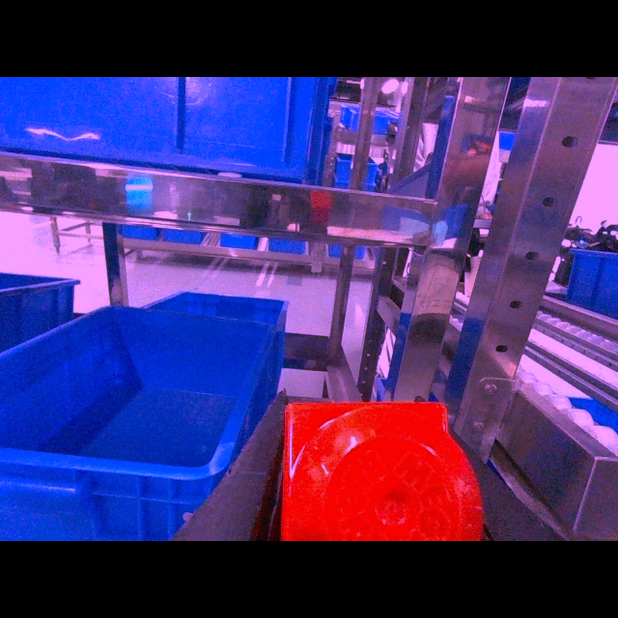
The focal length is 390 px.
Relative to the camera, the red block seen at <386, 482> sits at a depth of 63mm.
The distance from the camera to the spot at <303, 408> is 74mm.
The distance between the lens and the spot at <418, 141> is 897mm.
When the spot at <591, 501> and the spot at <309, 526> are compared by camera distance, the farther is the spot at <591, 501>.
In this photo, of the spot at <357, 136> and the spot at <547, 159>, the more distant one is the spot at <357, 136>.
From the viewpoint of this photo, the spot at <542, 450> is 377mm away.
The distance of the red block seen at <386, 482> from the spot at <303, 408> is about 20mm.
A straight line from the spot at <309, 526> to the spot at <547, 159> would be 391mm long.
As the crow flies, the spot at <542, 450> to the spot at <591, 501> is 65mm.
